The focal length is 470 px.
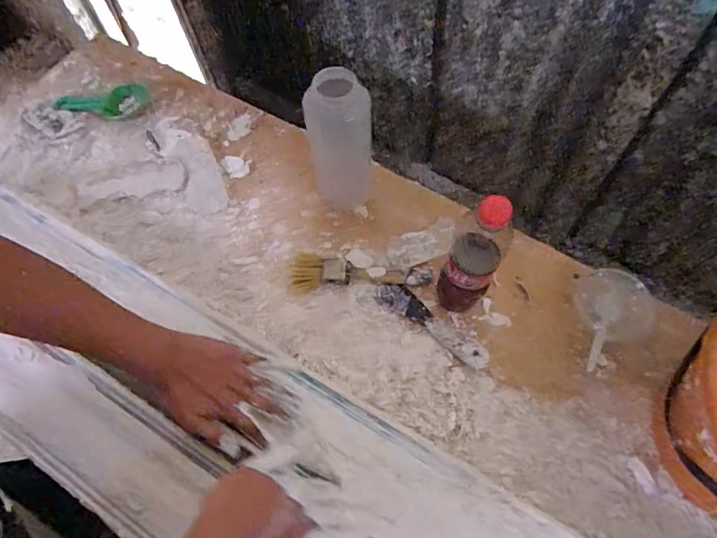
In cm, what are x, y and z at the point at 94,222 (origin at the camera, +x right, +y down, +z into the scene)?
(-40.6, -7.1, 72.3)

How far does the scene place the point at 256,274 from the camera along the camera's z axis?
2.255 ft

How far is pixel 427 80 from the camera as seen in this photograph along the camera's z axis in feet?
4.118

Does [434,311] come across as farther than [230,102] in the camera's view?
No

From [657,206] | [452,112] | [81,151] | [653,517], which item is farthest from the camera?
[452,112]

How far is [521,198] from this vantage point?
4.303ft

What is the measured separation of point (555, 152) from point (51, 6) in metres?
1.958

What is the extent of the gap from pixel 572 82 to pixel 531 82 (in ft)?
0.324

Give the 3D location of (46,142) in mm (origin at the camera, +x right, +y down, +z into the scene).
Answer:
(-530, -214, 800)

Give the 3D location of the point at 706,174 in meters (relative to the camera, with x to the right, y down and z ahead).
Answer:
(0.737, -0.200, 1.001)

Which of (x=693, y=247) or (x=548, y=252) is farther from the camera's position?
(x=693, y=247)

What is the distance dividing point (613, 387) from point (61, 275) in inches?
25.53

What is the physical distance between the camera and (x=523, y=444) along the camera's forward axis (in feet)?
1.944

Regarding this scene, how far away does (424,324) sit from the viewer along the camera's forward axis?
0.648 meters

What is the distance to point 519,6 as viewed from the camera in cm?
96.8

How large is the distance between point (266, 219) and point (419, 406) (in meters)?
0.363

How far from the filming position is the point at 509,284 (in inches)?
26.62

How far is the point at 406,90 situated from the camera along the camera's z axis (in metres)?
1.305

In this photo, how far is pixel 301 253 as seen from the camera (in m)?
0.701

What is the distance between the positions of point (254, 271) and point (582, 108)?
2.622 feet

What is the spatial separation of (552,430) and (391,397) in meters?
0.213

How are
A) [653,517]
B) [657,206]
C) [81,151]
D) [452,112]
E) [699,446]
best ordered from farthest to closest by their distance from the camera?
[452,112] → [657,206] → [81,151] → [653,517] → [699,446]

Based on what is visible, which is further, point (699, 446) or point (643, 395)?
point (643, 395)
